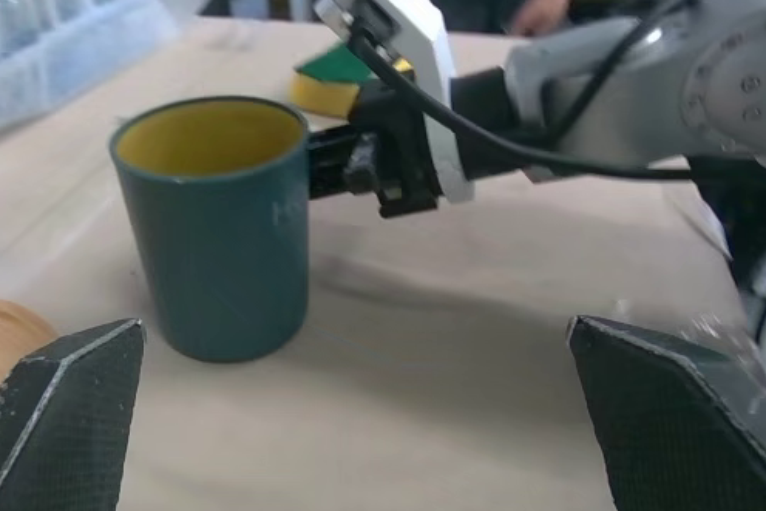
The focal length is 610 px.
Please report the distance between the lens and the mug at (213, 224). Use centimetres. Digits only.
22.6
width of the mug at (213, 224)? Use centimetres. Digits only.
7.1
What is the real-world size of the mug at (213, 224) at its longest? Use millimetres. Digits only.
114
